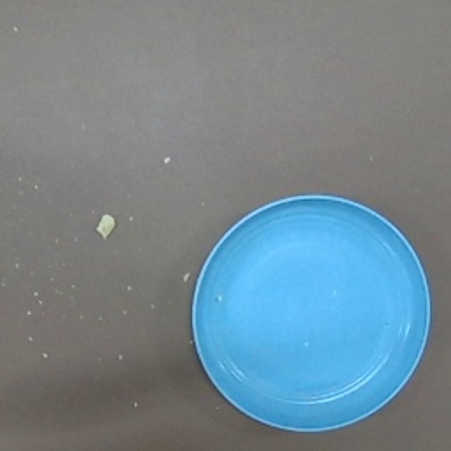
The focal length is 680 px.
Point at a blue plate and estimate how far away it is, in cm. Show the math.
Position in the image: (313, 305)
Opposite edges: (193, 313), (429, 313)
Apparent span = 429 − 193 = 236 px
Real span ≈ 19.8 cm
Depth = focal length × real span ÷ apparent span = 680 × 19.8 ÷ 236 = 57.1 cm
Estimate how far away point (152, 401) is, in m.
0.591
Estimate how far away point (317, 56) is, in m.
0.564
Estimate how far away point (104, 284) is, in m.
0.581
